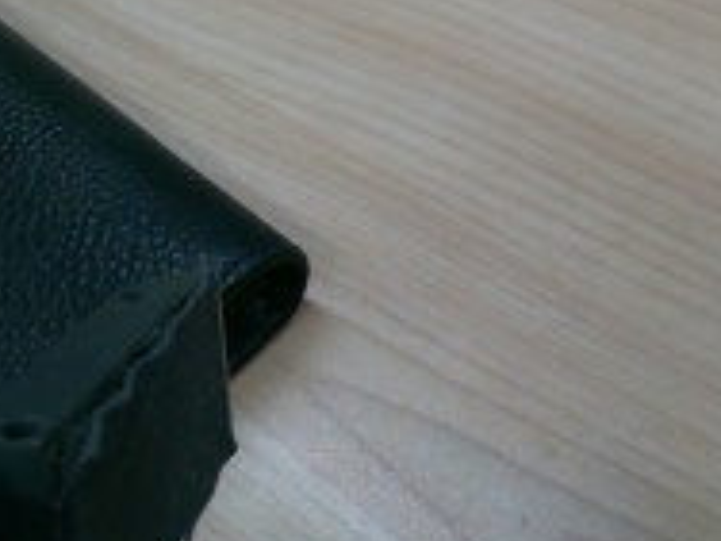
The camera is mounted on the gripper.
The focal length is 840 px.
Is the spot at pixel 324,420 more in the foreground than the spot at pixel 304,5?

Yep

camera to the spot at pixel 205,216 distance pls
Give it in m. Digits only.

0.141

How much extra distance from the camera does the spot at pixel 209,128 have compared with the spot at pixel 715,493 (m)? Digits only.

0.048

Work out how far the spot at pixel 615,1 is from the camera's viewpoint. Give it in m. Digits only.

0.189

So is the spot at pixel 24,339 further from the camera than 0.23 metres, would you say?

Nope

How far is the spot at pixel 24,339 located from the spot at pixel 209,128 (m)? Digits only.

0.061

